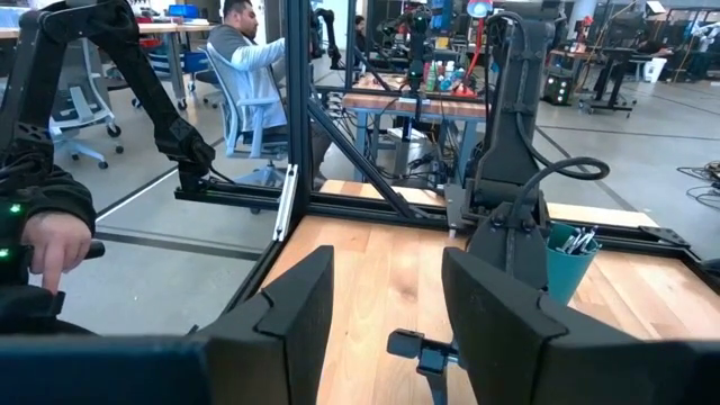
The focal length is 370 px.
Q: How far off is the teal cup at (x=568, y=266) from the hand's fingertips in centimetres?
A: ~42.9 cm
